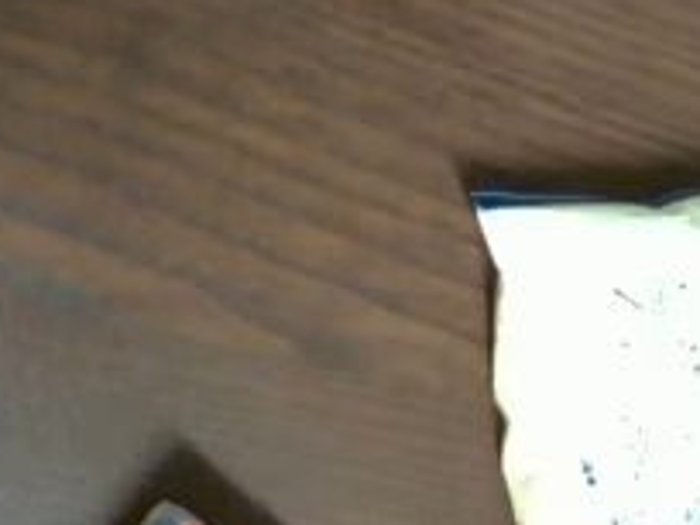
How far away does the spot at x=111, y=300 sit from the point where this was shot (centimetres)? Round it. 30 cm
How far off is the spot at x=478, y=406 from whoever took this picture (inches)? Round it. 13 in
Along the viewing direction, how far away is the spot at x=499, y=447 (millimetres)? 339 mm
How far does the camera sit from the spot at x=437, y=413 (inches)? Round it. 13 in
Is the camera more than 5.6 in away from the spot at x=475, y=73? Yes
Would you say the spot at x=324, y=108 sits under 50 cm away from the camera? Yes
